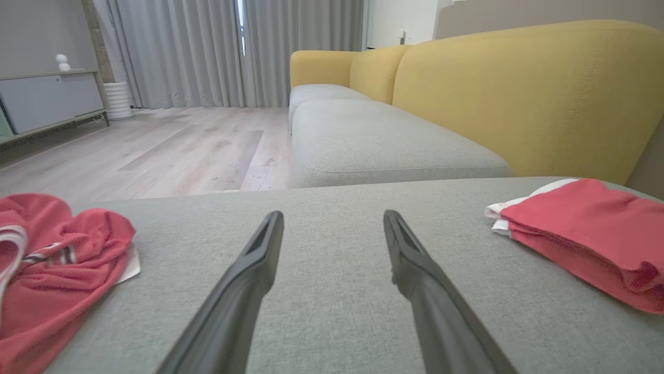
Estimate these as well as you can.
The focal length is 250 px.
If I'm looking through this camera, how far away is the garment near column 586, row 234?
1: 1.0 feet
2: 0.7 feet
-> 2
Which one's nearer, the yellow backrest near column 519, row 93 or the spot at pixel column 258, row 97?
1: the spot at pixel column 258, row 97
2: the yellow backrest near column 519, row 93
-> 2
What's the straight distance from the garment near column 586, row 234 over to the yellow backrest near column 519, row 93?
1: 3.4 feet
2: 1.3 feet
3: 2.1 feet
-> 3
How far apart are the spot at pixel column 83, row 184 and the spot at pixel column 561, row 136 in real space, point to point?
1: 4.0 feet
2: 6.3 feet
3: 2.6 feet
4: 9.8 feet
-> 2
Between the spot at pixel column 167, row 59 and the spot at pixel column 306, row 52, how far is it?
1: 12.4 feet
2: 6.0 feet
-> 2
